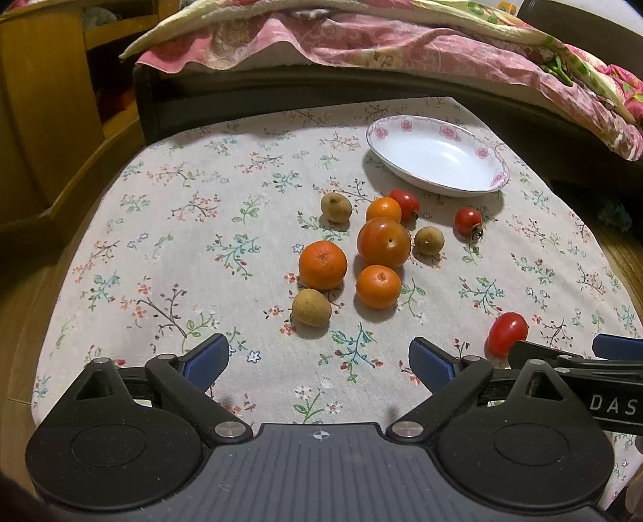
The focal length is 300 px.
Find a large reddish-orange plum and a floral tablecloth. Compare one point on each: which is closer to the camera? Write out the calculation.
Large reddish-orange plum: at (384, 242), depth ≈ 21.8 cm
Floral tablecloth: at (181, 225), depth ≈ 26.2 cm
Comparison: 21.8 < 26.2
Closer to the camera: large reddish-orange plum
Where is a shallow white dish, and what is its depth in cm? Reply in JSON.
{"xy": [402, 127], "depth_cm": 37.7}
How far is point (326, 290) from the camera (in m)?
0.229
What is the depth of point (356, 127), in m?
0.411
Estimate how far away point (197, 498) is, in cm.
3.9
